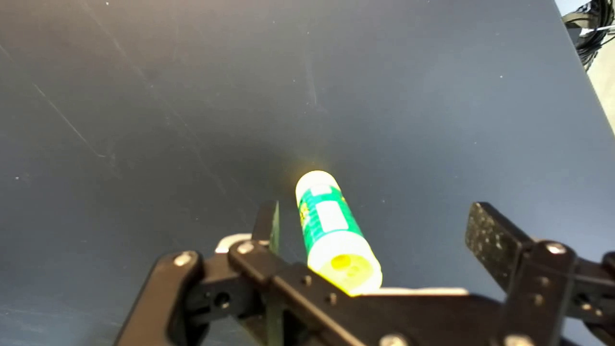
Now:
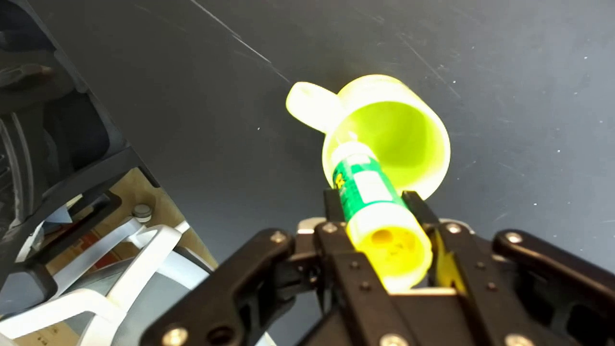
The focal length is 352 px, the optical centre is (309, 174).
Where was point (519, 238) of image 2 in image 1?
on the gripper
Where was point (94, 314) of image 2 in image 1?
out of view
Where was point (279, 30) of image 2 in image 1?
out of view
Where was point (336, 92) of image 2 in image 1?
out of view
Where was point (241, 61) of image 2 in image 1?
out of view
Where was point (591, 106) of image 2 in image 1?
out of view
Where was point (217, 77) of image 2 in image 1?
out of view
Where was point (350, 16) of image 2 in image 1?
out of view
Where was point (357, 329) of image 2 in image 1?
on the gripper
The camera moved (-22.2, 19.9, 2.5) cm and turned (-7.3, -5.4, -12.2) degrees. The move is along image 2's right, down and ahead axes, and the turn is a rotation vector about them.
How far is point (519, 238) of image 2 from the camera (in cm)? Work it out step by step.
Same point in image 1: it moves with the camera, so can't triangulate
Depth: about 11.8 cm
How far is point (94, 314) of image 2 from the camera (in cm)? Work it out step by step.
Same point in image 1: out of view, so can't triangulate
Depth: about 66.5 cm
